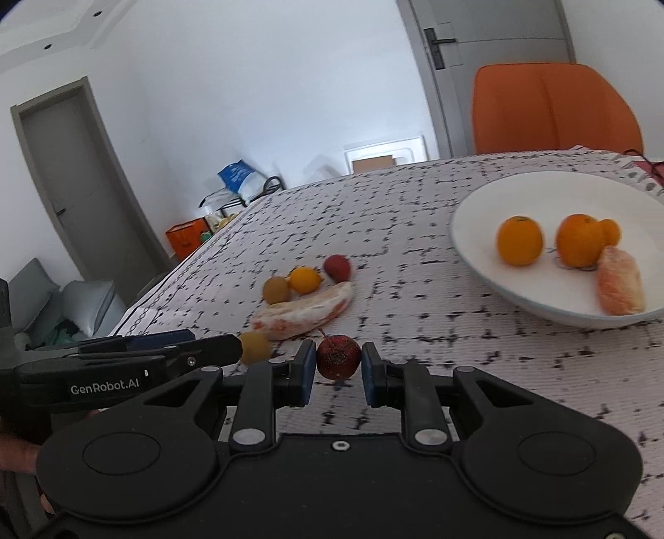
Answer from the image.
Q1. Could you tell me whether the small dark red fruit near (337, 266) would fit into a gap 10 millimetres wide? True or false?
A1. false

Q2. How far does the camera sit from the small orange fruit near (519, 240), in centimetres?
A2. It's roughly 19.1 centimetres from the lens.

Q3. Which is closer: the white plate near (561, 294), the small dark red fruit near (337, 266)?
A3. I'd say the white plate.

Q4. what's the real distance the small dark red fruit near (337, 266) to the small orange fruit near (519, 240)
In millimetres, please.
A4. Looks like 147 millimetres.

